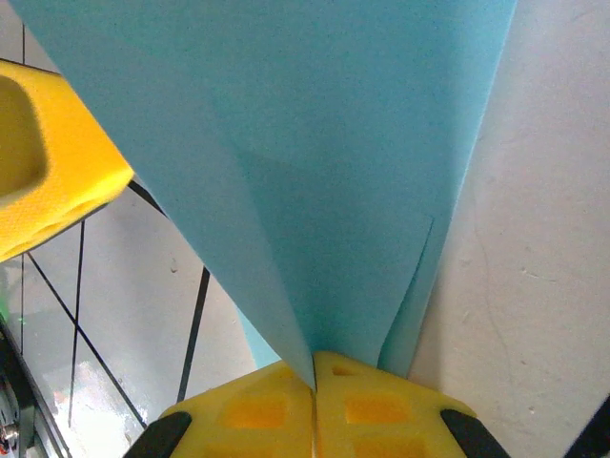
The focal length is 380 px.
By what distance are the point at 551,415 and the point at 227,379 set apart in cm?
9.1

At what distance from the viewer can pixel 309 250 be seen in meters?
0.081

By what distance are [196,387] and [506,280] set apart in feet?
0.369

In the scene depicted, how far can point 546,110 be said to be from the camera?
5.9cm

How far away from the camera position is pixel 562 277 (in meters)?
0.060

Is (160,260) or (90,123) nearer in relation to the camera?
(90,123)

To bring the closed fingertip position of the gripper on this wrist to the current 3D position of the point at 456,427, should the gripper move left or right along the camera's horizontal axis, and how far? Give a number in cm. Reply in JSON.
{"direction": "right", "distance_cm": 2.1}

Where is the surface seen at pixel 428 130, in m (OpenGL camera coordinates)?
(0.023, 0.019, -0.069)

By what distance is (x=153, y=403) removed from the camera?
159 millimetres

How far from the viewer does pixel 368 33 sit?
6.7 centimetres

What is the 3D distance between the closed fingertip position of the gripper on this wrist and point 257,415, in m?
0.024

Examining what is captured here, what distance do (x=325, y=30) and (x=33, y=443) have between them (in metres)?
0.383

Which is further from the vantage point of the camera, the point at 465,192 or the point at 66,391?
the point at 66,391

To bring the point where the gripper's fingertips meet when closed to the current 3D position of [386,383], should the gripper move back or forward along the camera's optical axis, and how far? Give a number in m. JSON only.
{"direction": "back", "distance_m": 0.021}

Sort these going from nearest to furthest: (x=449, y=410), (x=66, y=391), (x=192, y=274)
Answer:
(x=449, y=410) < (x=192, y=274) < (x=66, y=391)

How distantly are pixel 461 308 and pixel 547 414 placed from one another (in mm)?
22

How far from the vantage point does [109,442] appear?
19.7cm

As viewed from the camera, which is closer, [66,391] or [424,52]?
[424,52]

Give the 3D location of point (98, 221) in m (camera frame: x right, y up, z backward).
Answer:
(-0.096, 0.005, -0.175)

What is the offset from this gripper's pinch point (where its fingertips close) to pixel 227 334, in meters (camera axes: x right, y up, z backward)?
(-0.027, 0.002, -0.027)

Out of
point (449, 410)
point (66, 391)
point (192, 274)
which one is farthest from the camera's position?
point (66, 391)

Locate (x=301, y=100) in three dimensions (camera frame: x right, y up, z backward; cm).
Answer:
(-0.1, 2.5, -7.0)

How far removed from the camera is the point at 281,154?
0.240 ft

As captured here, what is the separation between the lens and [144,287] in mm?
153

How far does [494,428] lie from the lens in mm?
69

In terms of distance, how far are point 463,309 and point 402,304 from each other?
12 mm

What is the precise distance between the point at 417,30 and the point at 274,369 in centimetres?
7.1
